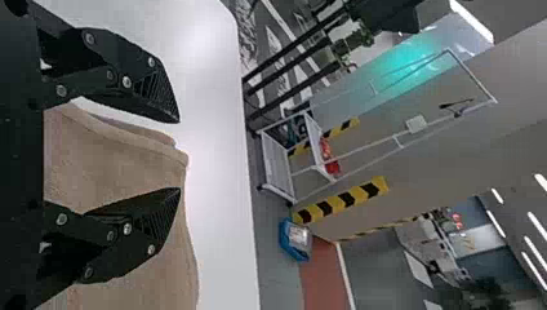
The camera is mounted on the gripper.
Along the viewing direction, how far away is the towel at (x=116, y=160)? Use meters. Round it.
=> Close to 0.29 m.
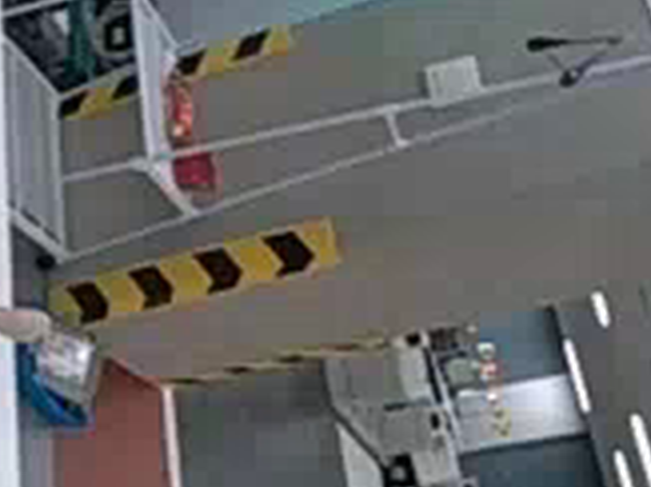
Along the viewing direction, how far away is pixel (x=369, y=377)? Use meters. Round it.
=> Close to 6.89 m.
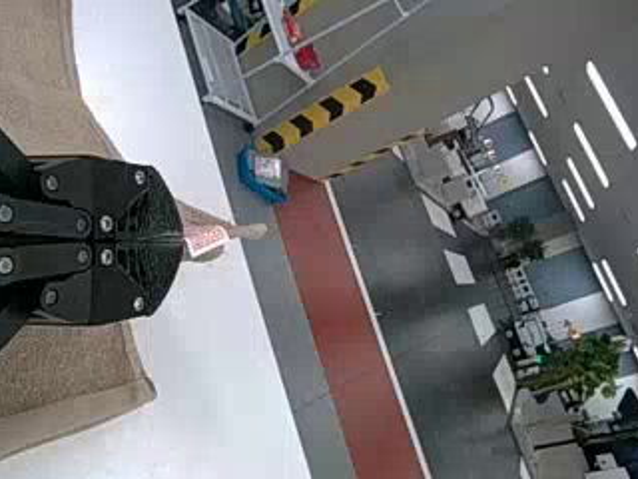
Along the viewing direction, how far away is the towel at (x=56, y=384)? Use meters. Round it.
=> Close to 0.24 m.
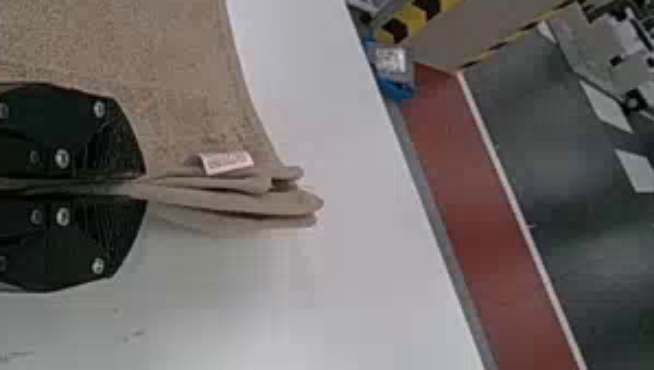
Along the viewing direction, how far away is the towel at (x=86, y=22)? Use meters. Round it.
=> Close to 0.24 m.
